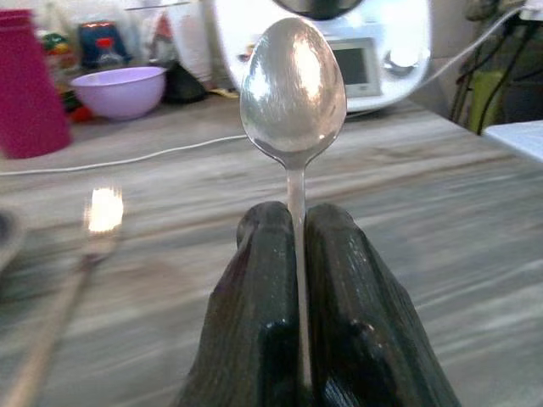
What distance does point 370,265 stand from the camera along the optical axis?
6.7cm

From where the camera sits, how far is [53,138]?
0.44 metres

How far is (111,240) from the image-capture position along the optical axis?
25.7 centimetres

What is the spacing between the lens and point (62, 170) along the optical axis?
1.257ft

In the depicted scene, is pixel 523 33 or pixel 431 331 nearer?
pixel 431 331

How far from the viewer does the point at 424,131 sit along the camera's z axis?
1.358 feet

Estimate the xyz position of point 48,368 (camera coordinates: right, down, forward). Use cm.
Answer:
(-11.0, 8.5, 17.0)

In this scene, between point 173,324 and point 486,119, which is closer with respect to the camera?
point 173,324

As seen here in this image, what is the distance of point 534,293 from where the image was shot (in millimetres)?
189

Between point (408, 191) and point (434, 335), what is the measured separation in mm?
149

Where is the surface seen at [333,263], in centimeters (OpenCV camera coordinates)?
(1.2, 1.3, 6.8)

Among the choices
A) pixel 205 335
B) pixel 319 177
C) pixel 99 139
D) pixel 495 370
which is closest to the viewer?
pixel 205 335

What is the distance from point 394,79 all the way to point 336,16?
4.63 inches

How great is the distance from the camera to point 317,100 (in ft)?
0.40

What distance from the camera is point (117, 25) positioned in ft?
2.02

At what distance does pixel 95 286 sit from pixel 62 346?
0.04m

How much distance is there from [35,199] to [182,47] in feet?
1.31

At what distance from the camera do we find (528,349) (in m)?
0.16

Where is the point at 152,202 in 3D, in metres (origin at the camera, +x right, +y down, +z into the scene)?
(-0.106, 0.004, 0.308)

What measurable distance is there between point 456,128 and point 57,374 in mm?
447

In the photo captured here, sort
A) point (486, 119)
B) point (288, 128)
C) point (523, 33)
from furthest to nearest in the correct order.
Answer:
point (486, 119)
point (523, 33)
point (288, 128)

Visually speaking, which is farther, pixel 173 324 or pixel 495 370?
pixel 173 324

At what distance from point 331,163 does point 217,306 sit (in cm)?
30.3
